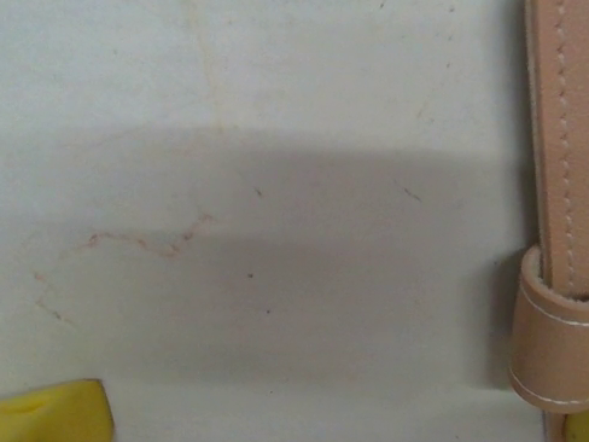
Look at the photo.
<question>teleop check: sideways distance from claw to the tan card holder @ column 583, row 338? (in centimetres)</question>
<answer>right 4</answer>
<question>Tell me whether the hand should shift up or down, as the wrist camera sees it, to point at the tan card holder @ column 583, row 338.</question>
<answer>up</answer>
